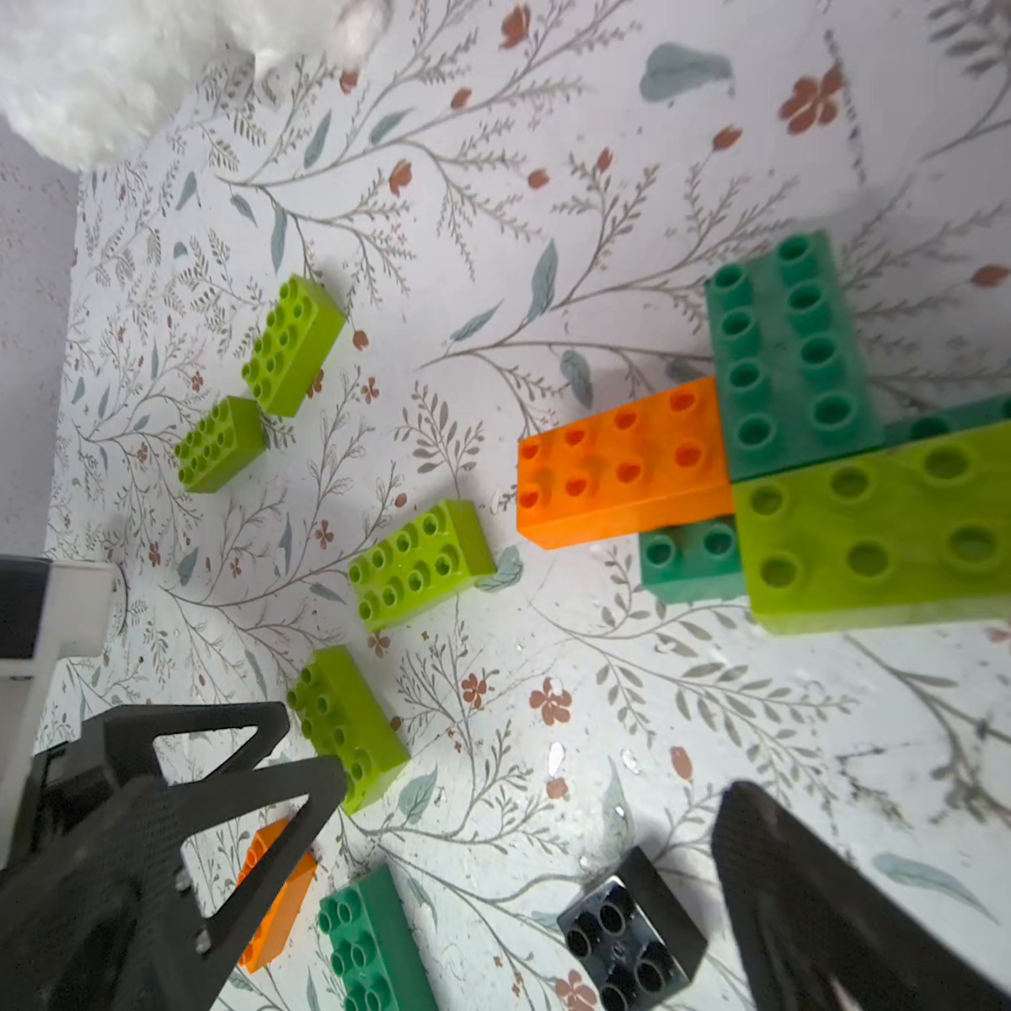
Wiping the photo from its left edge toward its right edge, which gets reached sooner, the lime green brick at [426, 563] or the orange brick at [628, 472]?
the lime green brick
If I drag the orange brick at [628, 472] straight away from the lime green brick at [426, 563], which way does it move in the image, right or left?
right
